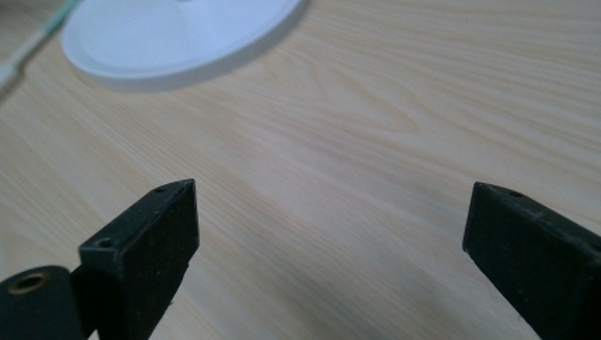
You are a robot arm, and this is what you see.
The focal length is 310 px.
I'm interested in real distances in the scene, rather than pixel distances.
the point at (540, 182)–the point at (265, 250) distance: 13 cm
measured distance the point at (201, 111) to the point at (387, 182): 12 cm
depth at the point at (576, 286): 6 cm
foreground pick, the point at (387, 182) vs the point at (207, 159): The point at (387, 182)
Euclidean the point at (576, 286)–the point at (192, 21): 26 cm
